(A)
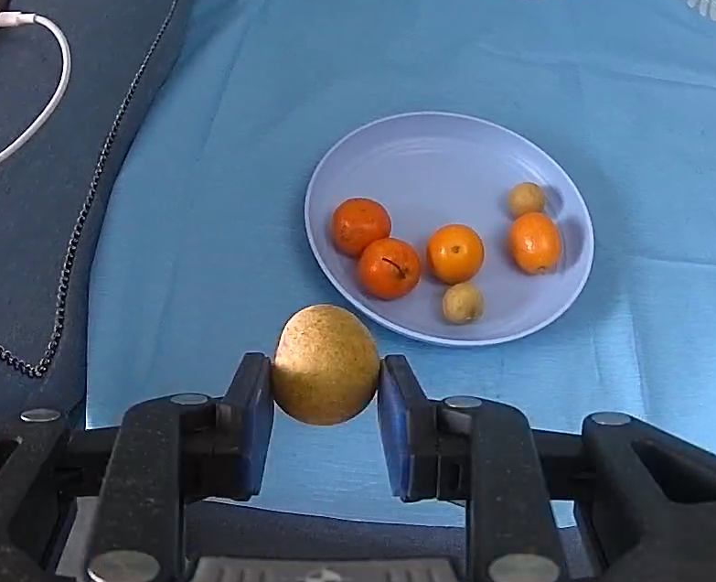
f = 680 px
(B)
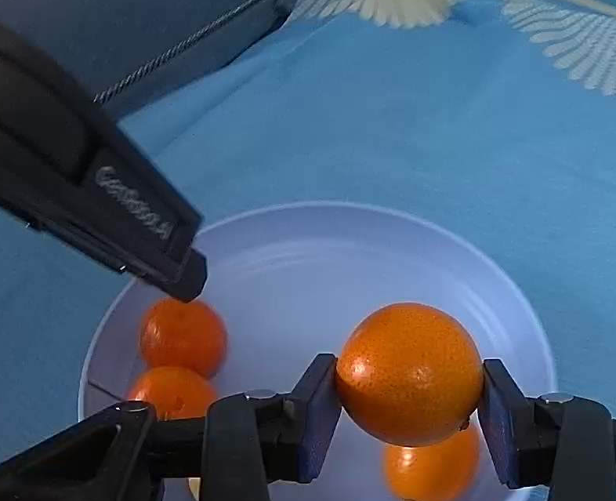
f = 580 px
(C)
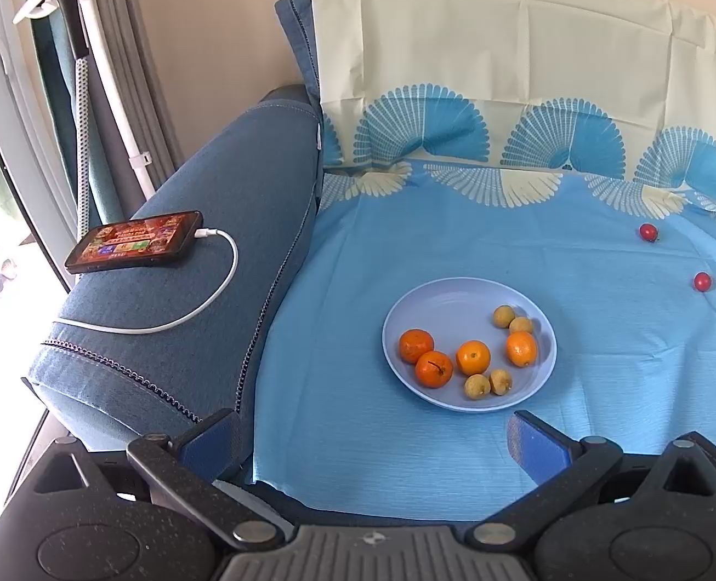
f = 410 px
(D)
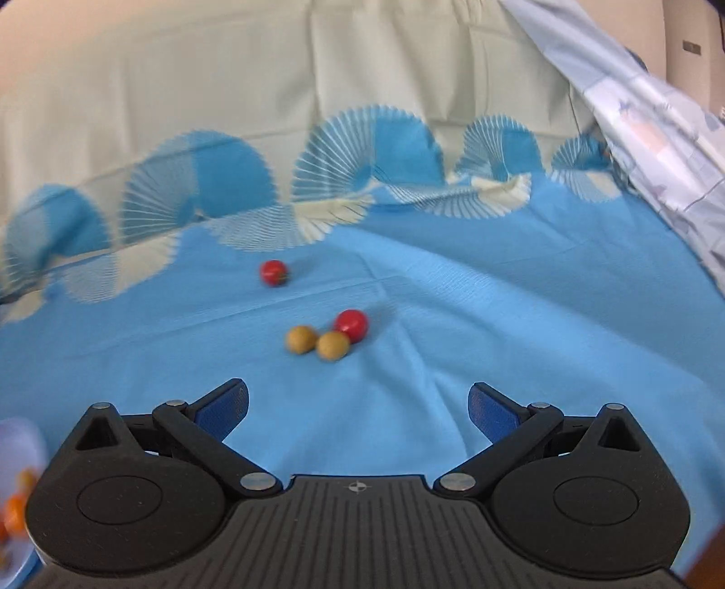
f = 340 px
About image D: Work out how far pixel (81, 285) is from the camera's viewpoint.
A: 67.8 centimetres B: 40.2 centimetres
B
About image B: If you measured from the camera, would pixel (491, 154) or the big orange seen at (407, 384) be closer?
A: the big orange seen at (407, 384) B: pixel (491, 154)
A
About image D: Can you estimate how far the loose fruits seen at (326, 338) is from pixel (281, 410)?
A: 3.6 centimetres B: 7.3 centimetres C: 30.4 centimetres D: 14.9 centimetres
B
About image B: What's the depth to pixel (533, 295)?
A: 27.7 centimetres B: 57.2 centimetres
A
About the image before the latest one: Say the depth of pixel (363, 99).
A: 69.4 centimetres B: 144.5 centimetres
A
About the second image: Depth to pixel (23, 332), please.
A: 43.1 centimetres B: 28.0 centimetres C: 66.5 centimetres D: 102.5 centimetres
B
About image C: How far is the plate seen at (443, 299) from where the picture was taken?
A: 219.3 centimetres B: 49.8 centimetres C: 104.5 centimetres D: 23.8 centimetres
B
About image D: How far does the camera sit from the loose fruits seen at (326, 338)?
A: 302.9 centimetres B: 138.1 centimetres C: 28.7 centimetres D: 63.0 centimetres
C
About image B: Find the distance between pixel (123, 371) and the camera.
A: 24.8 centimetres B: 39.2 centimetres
A
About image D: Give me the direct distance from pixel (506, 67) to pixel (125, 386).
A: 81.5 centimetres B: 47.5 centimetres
A
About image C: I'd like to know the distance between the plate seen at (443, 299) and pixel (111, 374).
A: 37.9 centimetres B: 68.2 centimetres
A
